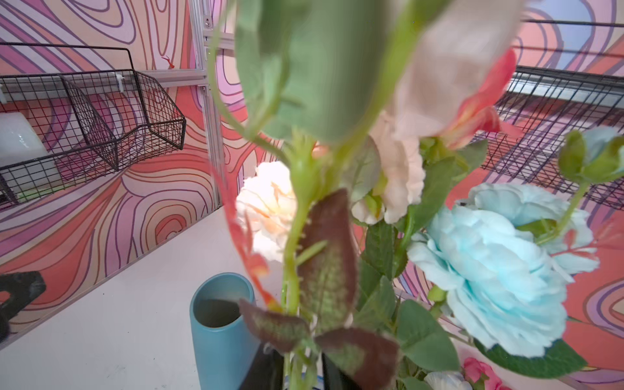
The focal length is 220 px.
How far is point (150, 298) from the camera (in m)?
0.470
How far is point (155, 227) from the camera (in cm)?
63.2
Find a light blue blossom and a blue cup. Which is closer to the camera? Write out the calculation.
Light blue blossom: at (482, 260), depth ~ 10.3 cm
Blue cup: at (226, 345), depth ~ 23.3 cm
Depths: 10.3 < 23.3
Answer: light blue blossom
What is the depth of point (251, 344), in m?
0.263
